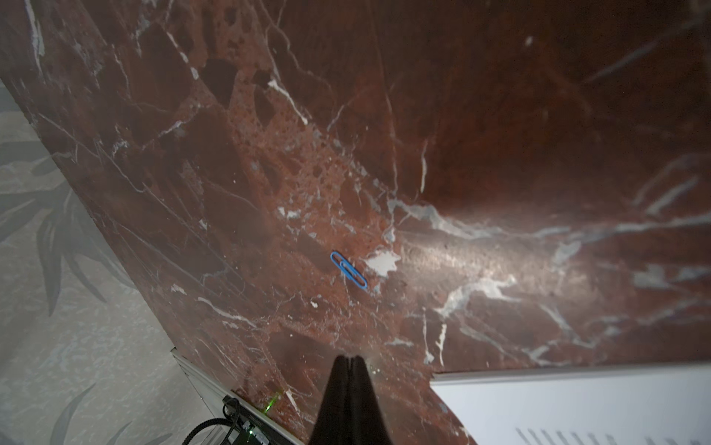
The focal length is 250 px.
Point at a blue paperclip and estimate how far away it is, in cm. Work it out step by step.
Position in the image: (341, 263)
Edges: (331, 253), (366, 288)
Apparent size = √((366 - 331)² + (288 - 253)²) = 49 px
Actual size ≈ 2.9 cm
Distance from the camera = focal length × actual size / apparent size = 250 × 2.9 / 49 = 14.8 cm
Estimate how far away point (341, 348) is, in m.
0.199
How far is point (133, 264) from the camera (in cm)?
42.0
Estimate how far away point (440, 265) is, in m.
0.119
